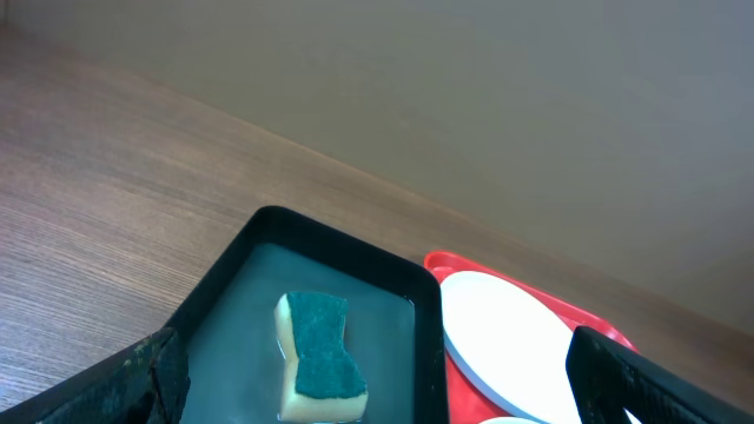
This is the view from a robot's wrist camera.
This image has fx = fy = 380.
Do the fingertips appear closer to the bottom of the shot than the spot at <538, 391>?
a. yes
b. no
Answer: b. no
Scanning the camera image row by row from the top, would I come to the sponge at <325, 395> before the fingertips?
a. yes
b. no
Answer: b. no
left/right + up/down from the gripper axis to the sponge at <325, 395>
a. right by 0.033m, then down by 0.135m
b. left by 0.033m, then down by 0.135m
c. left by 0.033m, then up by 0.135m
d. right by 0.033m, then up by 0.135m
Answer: b. left by 0.033m, then down by 0.135m
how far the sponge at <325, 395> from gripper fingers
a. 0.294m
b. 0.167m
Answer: b. 0.167m
